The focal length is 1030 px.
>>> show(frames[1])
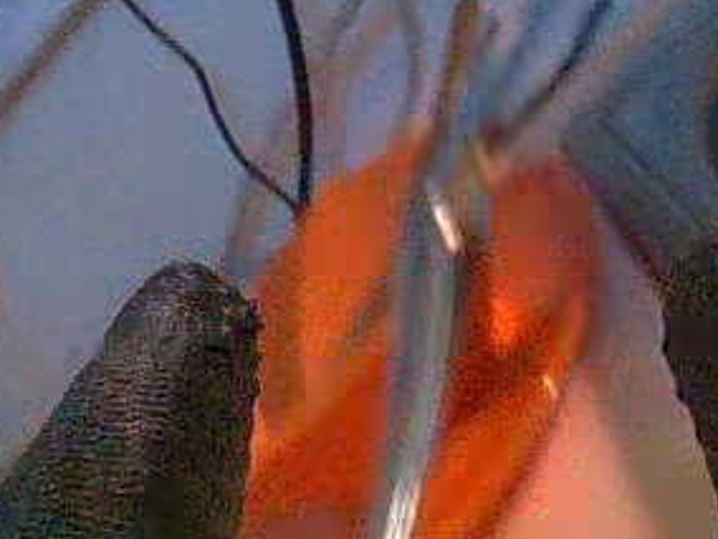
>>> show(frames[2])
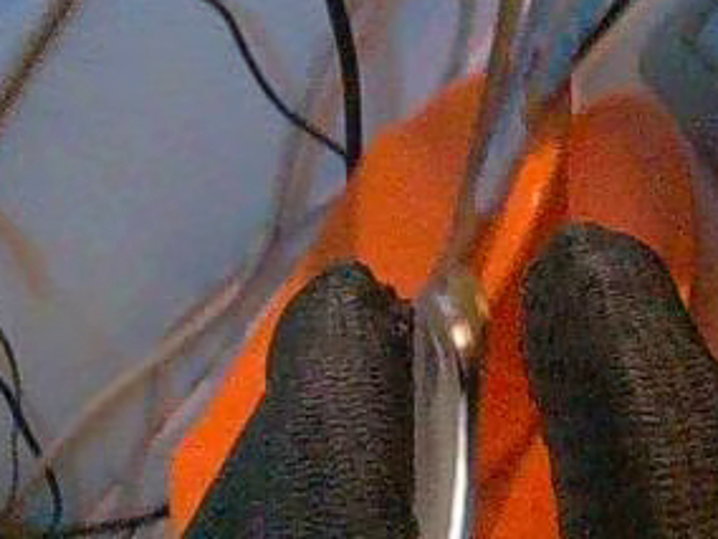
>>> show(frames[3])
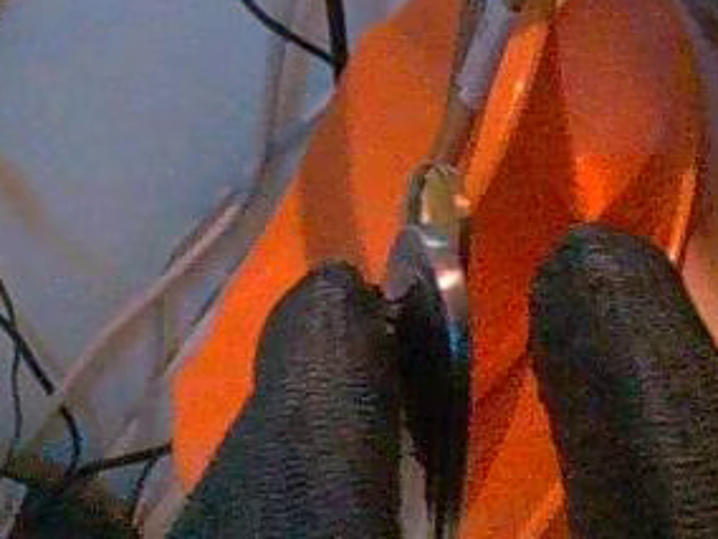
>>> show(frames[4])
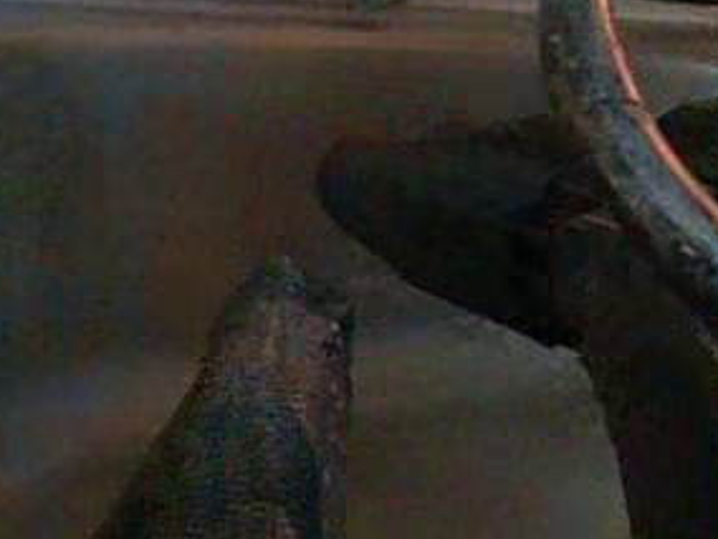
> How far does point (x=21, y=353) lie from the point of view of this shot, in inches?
Around 14.8 inches
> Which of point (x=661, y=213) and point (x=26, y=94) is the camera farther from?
Point (x=26, y=94)
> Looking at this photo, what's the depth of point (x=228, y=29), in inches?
Around 15.7 inches
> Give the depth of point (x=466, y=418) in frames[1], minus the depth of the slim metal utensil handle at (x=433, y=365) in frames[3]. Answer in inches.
9.0 inches
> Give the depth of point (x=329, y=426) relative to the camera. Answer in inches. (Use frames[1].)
Around 11.5 inches
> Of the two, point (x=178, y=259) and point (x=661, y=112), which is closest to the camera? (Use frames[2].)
Point (x=661, y=112)
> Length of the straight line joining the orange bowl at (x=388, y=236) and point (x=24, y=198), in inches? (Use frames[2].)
Around 8.3 inches
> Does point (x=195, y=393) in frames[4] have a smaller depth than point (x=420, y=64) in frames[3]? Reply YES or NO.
YES
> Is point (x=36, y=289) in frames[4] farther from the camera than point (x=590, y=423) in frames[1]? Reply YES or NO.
YES
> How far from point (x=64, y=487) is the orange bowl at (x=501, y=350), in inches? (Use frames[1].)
Around 11.0 inches
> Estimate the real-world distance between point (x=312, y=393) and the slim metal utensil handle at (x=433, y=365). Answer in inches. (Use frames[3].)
Around 0.8 inches
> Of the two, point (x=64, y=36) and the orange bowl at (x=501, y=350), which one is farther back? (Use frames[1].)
Point (x=64, y=36)
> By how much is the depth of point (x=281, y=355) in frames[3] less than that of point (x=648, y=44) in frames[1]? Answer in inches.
13.6 inches
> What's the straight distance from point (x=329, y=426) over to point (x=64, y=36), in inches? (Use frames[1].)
Around 11.0 inches
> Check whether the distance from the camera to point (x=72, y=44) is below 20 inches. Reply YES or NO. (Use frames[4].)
YES
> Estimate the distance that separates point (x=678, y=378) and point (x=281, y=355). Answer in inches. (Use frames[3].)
Around 1.3 inches
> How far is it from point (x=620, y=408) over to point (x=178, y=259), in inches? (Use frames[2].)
Around 17.3 inches
